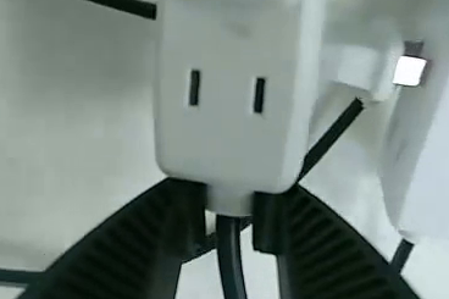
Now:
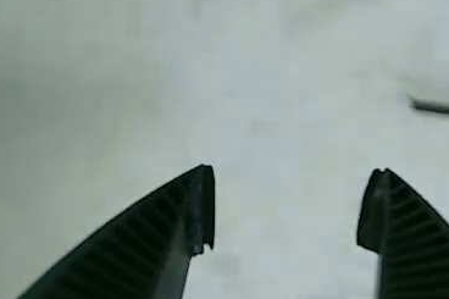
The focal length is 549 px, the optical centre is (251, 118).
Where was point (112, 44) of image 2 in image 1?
out of view
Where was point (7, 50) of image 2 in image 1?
out of view
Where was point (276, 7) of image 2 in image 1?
out of view
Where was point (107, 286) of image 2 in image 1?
on the gripper
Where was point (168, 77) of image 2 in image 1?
out of view
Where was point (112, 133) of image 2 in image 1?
out of view
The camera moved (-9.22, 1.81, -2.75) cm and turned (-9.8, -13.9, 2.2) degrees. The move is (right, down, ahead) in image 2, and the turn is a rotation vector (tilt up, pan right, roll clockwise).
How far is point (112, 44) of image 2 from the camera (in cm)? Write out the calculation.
Same point in image 1: out of view, so can't triangulate
Estimated depth ≈ 17.7 cm
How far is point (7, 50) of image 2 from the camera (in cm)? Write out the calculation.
Same point in image 1: out of view, so can't triangulate
Estimated depth ≈ 17.6 cm
